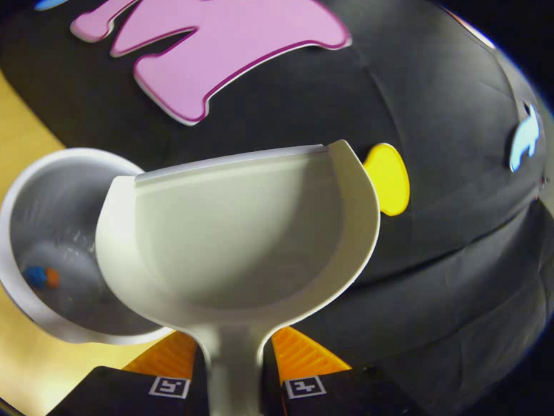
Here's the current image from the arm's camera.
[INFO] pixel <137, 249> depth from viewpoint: 6.0 inches.
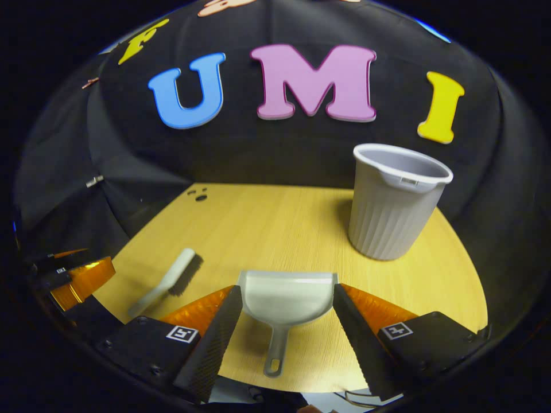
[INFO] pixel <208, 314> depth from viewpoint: 3.6 inches.
